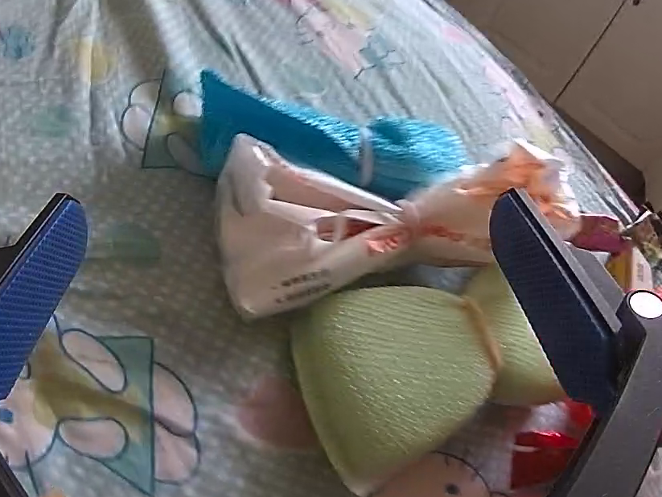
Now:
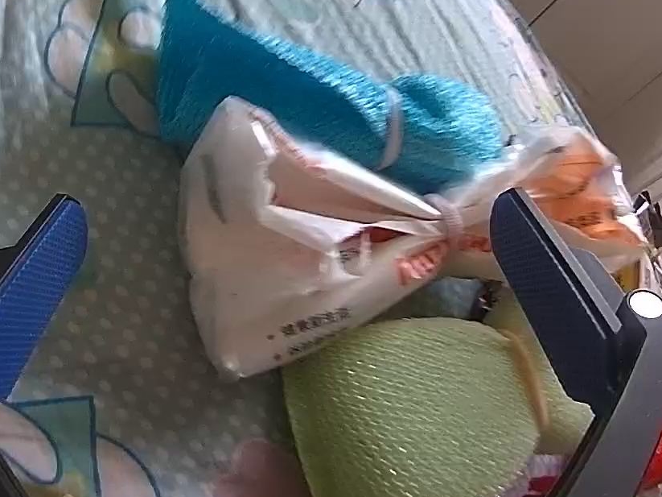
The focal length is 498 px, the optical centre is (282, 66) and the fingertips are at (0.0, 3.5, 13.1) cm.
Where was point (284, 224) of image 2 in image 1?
[276, 209]
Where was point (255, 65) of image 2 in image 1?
[265, 119]
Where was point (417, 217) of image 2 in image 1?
[381, 211]
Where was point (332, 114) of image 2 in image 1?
[322, 149]
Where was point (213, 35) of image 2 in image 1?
[234, 101]
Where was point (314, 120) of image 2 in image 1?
[308, 153]
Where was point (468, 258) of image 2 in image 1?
[428, 241]
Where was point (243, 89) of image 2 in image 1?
[253, 132]
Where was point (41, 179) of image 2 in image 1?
[122, 200]
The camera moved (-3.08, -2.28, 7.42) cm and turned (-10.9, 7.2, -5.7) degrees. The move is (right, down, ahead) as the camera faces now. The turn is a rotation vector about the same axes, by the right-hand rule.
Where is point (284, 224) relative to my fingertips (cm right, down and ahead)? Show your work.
Match in image 1: (276, 209)
Lens distortion: small
Without the rotation = (276, 209) rotated by (10.9, -7.2, 5.7) degrees = (205, 107)
Disparity in y = 107 - 224 = -117 px
Pixels from centre = 107 - 66 = 41 px
Depth = (focal length · move down - pixels from centre · move ahead) / disparity = (498 · (-2.28) - 41 · 7.42) / (-117) = (-1135.44 - 304.22) / (-117) = -1439.66 / (-117) = 12.3 cm
Right of the camera = (x - centre x) · depth / focal length = (284 - 282) · 12.3 / 498 = 0.0 cm
Down from the camera = (y - centre y) · depth / focal length = (224 - 66) · 12.3 / 498 = 3.9 cm
From the fingertips = (right, down, depth) - fingertips = (0.0, 3.9, 12.3) - (0.0, 3.5, 13.1) = (0.0, 0.4, -0.8) cm
Between the fingers? yes
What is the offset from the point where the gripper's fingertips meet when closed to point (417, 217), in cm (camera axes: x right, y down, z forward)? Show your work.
Match in image 1: (381, 211)
Lens distortion: small
Without the rotation = (381, 211) rotated by (10.9, -7.2, 5.7) degrees = (305, 117)
Disparity in x = 305 - 417 = -112 px
Pixels from centre = 305 - 282 = 23 px
Depth = (focal length · move right - pixels from centre · move ahead) / disparity = (498 · (-3.08) - 23 · 7.42) / (-112) = (-1533.84 - 170.66) / (-112) = -1704.5 / (-112) = 15.2 cm
Right of the camera ≈ 4.4 cm
Down from the camera ≈ 4.9 cm
From the fingertips = (right, down, depth) - fingertips = (4.4, 4.9, 15.2) - (0.0, 3.5, 13.1) = (4.4, 1.4, 2.1) cm
Between the fingers? no
